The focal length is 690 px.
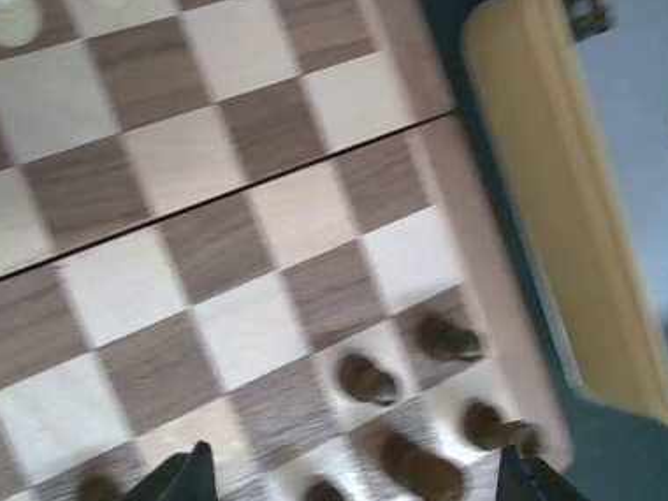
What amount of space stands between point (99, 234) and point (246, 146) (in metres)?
0.053

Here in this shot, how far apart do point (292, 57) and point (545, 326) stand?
15.4 centimetres

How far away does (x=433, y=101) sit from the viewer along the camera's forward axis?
0.245 meters

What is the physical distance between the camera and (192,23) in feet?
0.713

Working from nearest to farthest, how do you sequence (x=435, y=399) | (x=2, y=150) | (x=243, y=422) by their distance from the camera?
(x=2, y=150)
(x=243, y=422)
(x=435, y=399)

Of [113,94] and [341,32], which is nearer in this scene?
[113,94]

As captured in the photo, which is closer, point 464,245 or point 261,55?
point 261,55

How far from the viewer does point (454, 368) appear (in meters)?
0.247

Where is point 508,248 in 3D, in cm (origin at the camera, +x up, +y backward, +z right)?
(0.1, -28.4, 7.3)

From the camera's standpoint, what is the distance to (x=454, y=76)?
277 mm

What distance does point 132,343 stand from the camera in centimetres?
21.0

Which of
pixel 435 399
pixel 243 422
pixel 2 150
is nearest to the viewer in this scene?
pixel 2 150

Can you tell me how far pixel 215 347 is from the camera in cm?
21.8

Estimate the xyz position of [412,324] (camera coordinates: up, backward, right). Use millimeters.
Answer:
(-26, -241, 27)

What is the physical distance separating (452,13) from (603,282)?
12.2 cm

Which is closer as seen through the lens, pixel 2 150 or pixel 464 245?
pixel 2 150

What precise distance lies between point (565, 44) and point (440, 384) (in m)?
0.124

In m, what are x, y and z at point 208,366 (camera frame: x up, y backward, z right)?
(-0.036, -0.217, -0.039)

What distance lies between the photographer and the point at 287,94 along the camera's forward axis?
0.745 ft

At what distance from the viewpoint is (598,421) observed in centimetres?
29.9

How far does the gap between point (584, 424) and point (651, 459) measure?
43 mm

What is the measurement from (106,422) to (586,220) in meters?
0.176

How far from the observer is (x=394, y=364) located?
239 mm
